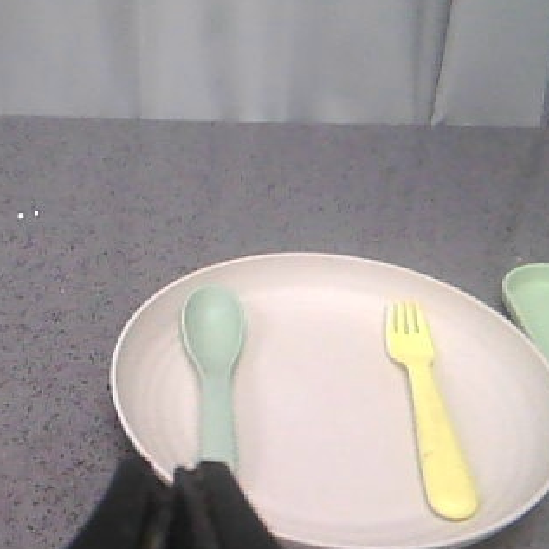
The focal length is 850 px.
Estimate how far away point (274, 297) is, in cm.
51.3
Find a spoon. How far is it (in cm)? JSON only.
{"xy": [212, 321], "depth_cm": 47.5}
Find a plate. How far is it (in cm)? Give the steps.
Position in the image: (328, 459)
Edge pixels: (145, 305), (538, 501)
Apparent size = sqrt((538 - 145)^2 + (501 - 305)^2) = 439 px
Physical size ≈ 22.1 cm
Depth = focal length * physical size / apparent size = 850 * 22.1 / 439 = 42.8 cm
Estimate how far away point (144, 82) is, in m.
0.734
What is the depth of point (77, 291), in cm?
53.0
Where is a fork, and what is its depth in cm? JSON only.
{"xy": [447, 478], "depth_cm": 39.4}
